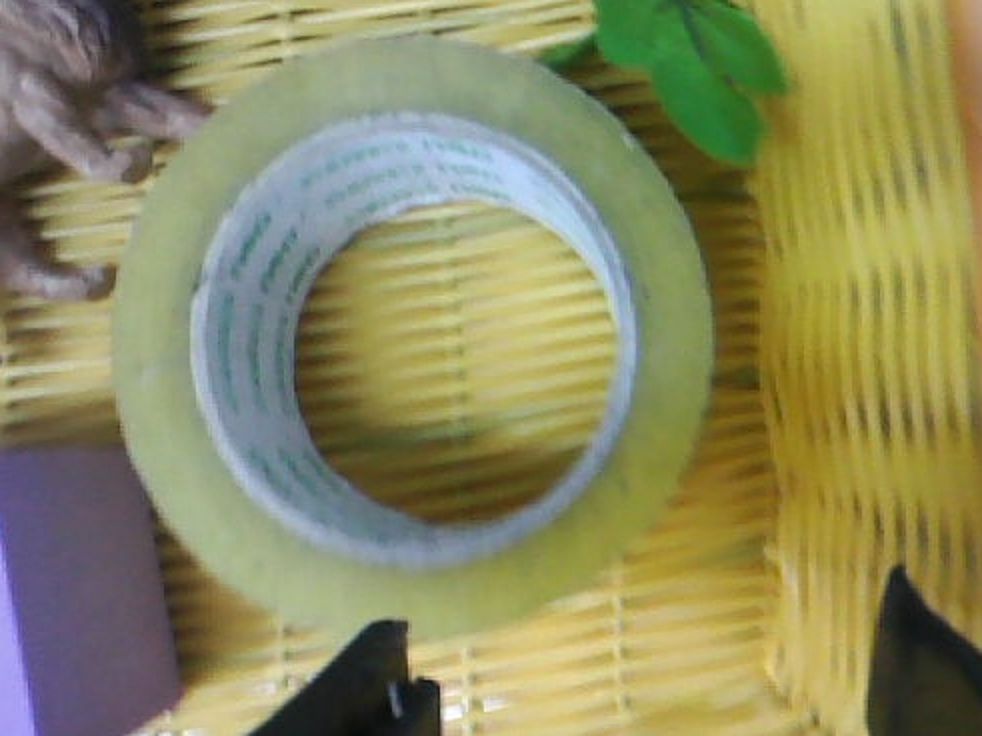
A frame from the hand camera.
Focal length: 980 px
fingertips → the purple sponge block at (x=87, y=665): 0.132 m.
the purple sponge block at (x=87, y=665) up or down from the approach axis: Down.
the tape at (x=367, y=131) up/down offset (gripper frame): Up 0.056 m.
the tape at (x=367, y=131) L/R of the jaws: Left.
